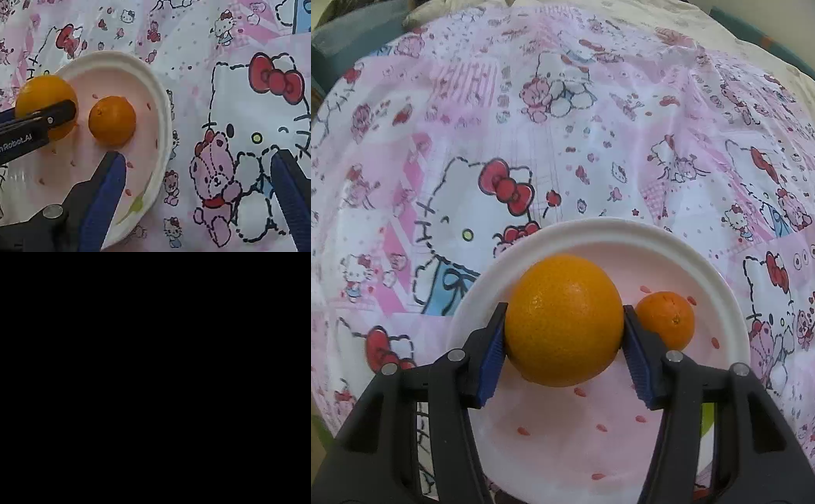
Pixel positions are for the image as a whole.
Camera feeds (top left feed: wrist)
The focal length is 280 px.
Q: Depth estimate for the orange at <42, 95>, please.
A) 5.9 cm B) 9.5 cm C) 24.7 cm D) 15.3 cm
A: C
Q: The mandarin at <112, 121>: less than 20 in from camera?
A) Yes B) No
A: A
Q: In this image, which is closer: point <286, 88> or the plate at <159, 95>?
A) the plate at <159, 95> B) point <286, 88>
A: B
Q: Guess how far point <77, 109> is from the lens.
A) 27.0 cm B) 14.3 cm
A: A
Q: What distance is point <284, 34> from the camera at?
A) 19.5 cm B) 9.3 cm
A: A
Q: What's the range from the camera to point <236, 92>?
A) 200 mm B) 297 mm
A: A
